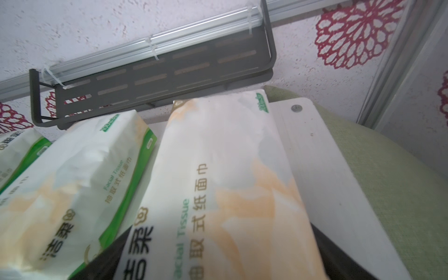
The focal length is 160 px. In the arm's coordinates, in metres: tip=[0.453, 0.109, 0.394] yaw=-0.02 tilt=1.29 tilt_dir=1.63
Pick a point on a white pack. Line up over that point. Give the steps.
White pack: pixel (64, 203)
Where the gripper would land: (222, 226)
Error right in the picture ≈ -0.105 m
Error up in the picture ≈ 0.014 m
Picture right, in the arm's axes = (cos(yaw), sin(yaw)) = (cos(-0.02), sin(-0.02)) = (1.000, -0.020)
Picture up, in the arm's axes = (-sin(yaw), cos(yaw)) = (0.020, 1.000)
Move = error right × picture right + error up × picture up = -0.105 × (1.000, -0.020) + 0.014 × (0.020, 1.000) = (-0.105, 0.016) m
New position = tip + move = (0.453, 0.109) + (-0.105, 0.016) = (0.348, 0.125) m
Distance to move = √((-0.105)² + 0.016²) = 0.106 m
Lined up already (within 0.02 m)? 0.106 ≥ 0.02, so no
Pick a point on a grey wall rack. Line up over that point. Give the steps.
Grey wall rack: pixel (229, 62)
Where the gripper would land: (222, 226)
Error right in the picture ≈ 0.009 m
Error up in the picture ≈ 0.275 m
Picture right, in the arm's axes = (cos(yaw), sin(yaw)) = (cos(-0.02), sin(-0.02)) = (1.000, -0.020)
Picture up, in the arm's axes = (-sin(yaw), cos(yaw)) = (0.020, 1.000)
Move = error right × picture right + error up × picture up = 0.009 × (1.000, -0.020) + 0.275 × (0.020, 1.000) = (0.014, 0.275) m
New position = tip + move = (0.453, 0.109) + (0.014, 0.275) = (0.467, 0.384) m
Distance to move = √(0.014² + 0.275²) = 0.275 m
Lined up already (within 0.02 m)? 0.275 ≥ 0.02, so no
